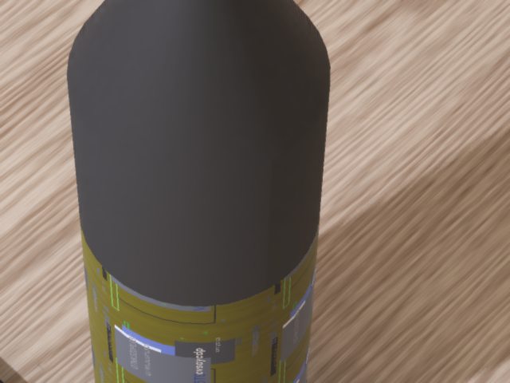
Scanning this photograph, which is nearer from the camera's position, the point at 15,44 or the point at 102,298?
the point at 102,298

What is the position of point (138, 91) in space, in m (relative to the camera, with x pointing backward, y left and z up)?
(-0.631, 0.037, 0.032)

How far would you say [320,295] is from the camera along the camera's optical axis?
88.9cm

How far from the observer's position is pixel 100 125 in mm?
644

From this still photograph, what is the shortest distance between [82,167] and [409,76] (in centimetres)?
32.0

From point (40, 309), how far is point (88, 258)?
164 mm

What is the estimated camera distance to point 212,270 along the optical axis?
0.684 m

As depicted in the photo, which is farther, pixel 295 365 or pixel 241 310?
pixel 295 365

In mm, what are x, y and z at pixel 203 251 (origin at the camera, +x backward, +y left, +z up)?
(-673, 17, -20)

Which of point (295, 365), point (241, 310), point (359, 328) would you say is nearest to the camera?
point (241, 310)

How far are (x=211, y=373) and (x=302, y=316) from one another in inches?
1.62

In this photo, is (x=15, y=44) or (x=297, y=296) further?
(x=15, y=44)

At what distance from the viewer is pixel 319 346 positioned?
87.4cm

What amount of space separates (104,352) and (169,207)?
0.417 ft

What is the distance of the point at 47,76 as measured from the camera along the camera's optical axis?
0.958 meters

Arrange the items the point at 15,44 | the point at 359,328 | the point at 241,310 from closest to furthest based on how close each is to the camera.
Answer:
the point at 241,310 → the point at 359,328 → the point at 15,44

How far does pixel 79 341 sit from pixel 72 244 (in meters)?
0.052

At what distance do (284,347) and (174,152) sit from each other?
14.2cm

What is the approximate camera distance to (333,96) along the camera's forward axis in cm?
95.5

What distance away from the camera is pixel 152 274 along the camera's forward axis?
0.690 m

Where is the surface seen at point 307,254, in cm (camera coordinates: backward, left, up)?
(-71.8, -1.9, -2.3)

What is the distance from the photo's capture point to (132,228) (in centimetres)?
67.3

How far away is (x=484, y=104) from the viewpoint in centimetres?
95.4
